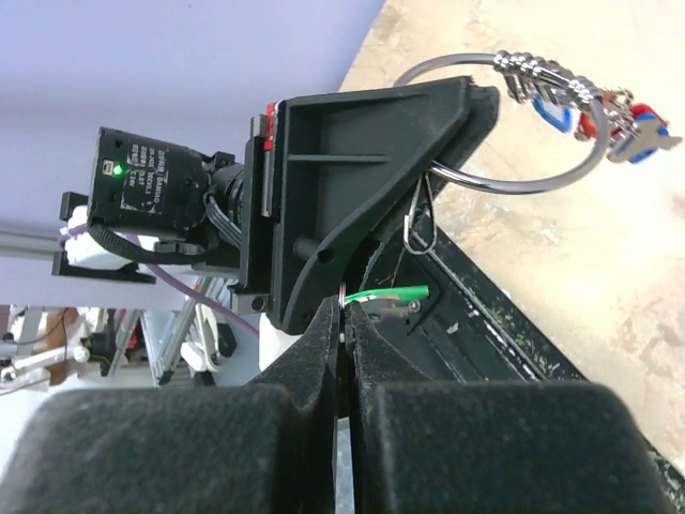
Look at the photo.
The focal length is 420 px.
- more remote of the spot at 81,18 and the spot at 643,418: the spot at 81,18
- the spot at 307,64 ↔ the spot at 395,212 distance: 535 mm
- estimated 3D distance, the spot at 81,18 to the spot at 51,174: 210 mm
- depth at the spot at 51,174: 566 mm
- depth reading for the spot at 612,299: 331 mm
